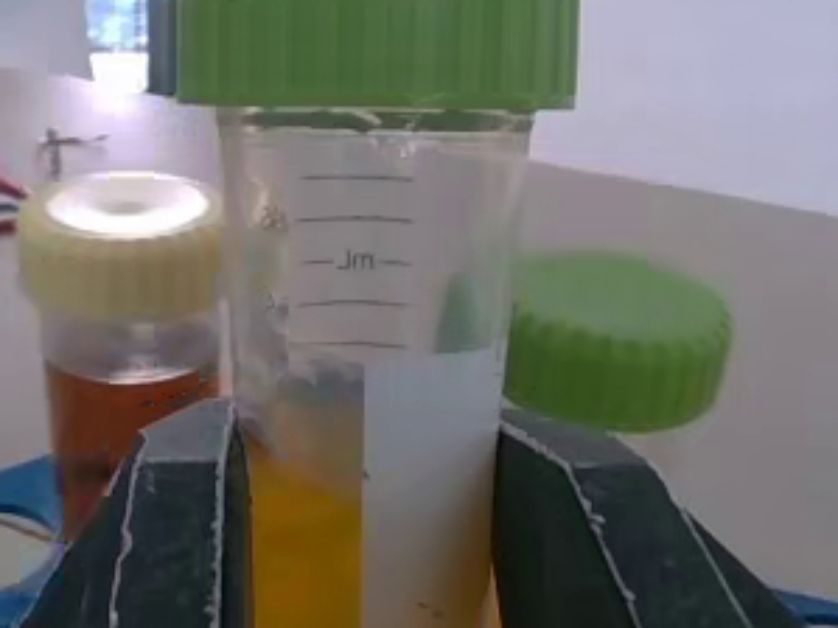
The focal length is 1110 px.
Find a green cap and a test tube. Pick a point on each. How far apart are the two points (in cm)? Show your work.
Green cap: at (421, 29), depth ≈ 7.8 cm
Test tube: at (379, 79), depth ≈ 7.9 cm
Offset across the image ≈ 0.4 cm
Depth offset = 7.9 − 7.8 = 0.1 cm
Total distance = √(offset across the image² + depth offset²) = √(0.4² + 0.1²) = 0.4 cm
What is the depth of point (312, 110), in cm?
8.2
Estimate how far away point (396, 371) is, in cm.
8.6
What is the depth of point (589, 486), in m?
0.08
